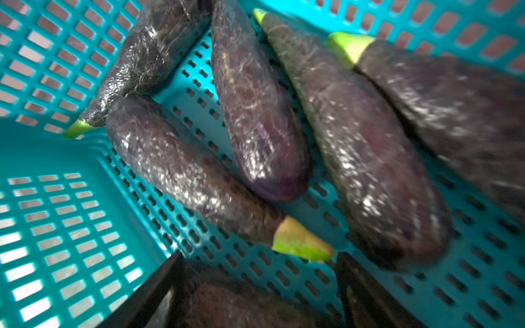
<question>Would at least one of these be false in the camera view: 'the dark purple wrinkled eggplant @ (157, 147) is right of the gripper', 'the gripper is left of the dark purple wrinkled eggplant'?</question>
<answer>yes</answer>
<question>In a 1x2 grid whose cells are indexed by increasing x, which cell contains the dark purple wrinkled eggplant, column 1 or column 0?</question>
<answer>column 0</answer>
